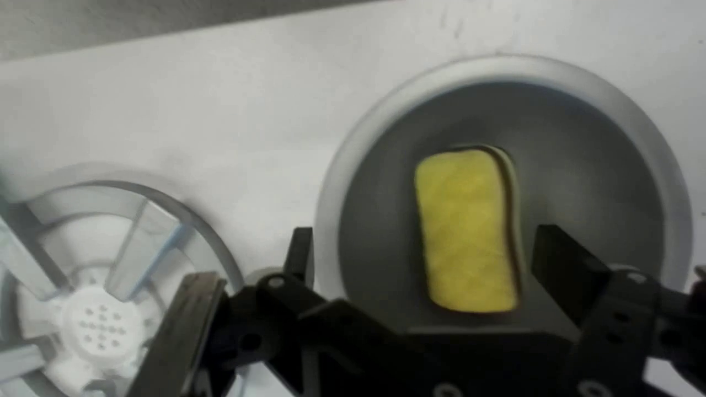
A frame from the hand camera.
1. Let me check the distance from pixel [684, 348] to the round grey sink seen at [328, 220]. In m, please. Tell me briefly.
Around 0.130 m, point to point.
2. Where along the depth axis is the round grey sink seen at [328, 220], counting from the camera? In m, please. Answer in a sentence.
It's 0.183 m away.
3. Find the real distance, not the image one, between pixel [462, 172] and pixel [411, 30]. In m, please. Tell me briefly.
~0.069 m
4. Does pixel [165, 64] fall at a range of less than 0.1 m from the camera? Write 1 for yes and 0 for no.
0
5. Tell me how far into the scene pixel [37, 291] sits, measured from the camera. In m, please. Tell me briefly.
Close to 0.175 m.
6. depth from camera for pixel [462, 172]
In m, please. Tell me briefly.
Depth: 0.170 m.
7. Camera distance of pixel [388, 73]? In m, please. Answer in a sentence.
That's 0.185 m.
